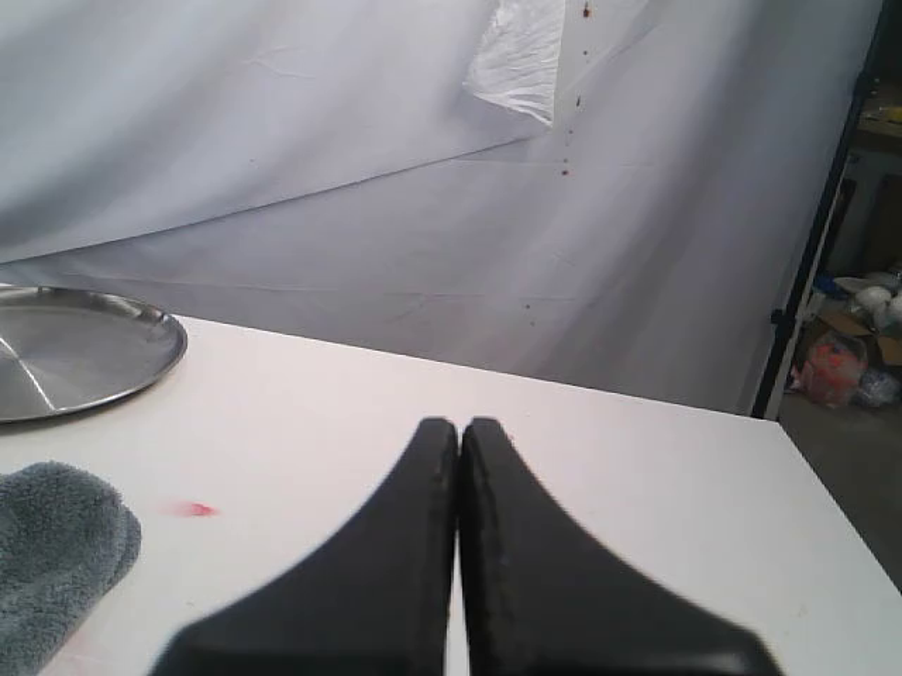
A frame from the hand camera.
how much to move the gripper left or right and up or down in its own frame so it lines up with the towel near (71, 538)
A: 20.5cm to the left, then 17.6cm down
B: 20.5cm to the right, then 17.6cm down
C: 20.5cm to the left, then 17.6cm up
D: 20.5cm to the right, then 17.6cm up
A
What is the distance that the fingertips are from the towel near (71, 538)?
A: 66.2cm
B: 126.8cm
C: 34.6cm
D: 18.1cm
C
